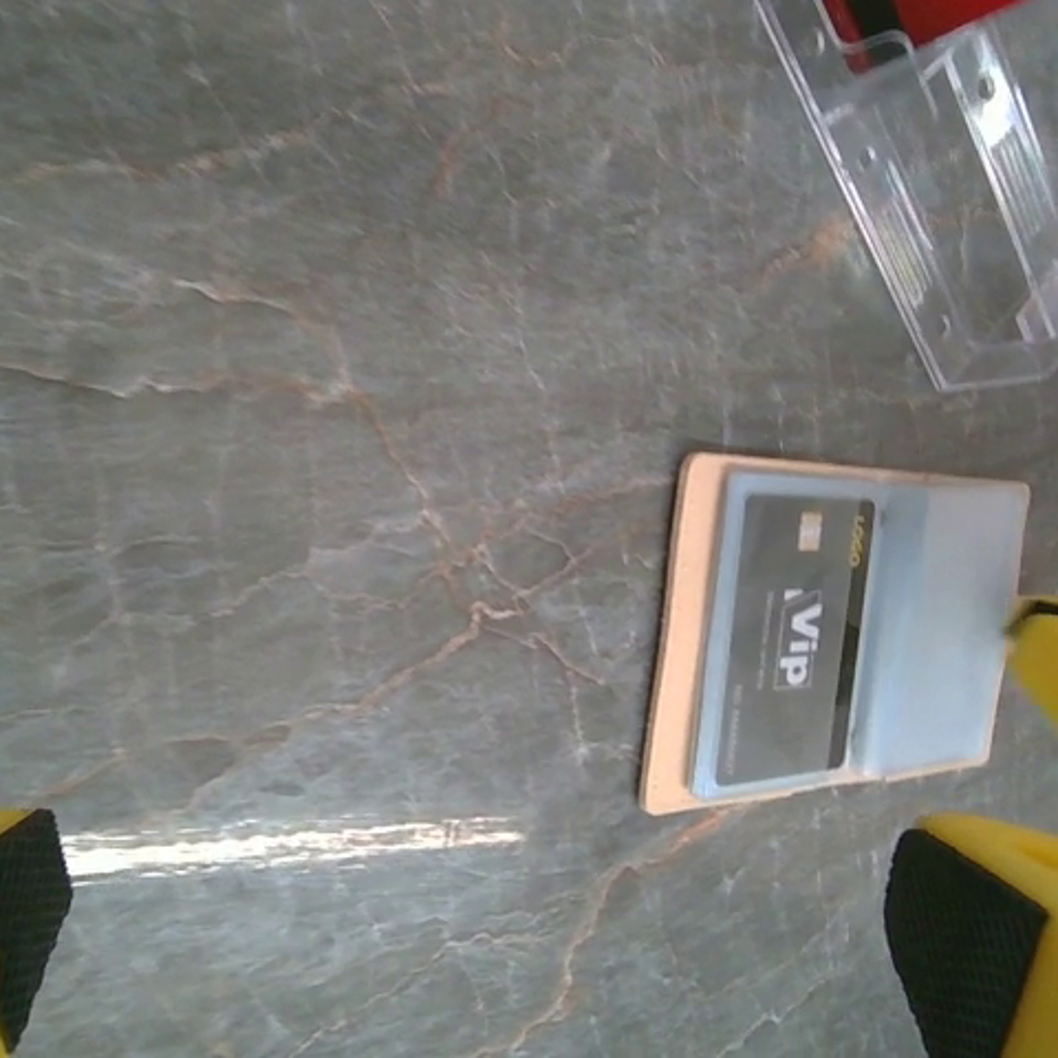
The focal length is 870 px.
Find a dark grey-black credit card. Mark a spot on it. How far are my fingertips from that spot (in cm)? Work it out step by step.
Where the fingertips would meet: at (476, 852), depth ≈ 9.4 cm
Dark grey-black credit card: at (807, 545), depth ≈ 25.6 cm
Forward = object depth − fingertip depth = 25.6 − 9.4 = 16.2 cm
Right of the fingertips ≈ 10.0 cm
Down from the fingertips ≈ -3.0 cm
Straight-line distance = √(forward² + right² + down²) = √(16.2² + 10.0² + (-3.0)²) = 19.3 cm
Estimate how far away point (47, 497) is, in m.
0.173
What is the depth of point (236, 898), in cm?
20.2
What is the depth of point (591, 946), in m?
0.252
